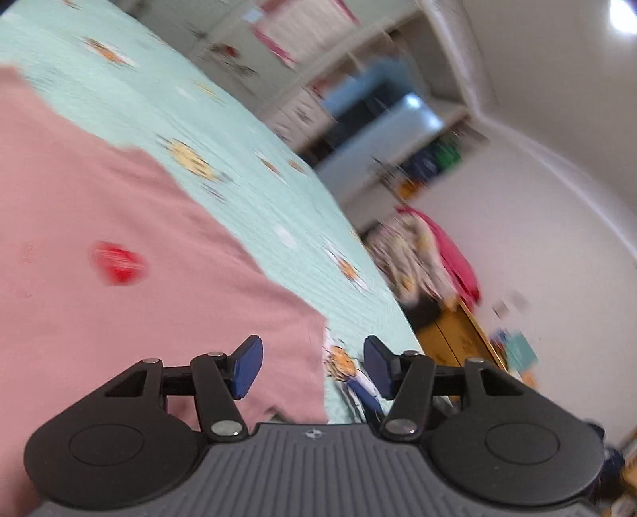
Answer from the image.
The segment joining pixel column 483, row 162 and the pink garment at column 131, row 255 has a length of 280 cm.
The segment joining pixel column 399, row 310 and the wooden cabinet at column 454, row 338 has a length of 69 cm.
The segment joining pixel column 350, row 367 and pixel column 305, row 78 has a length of 213 cm.
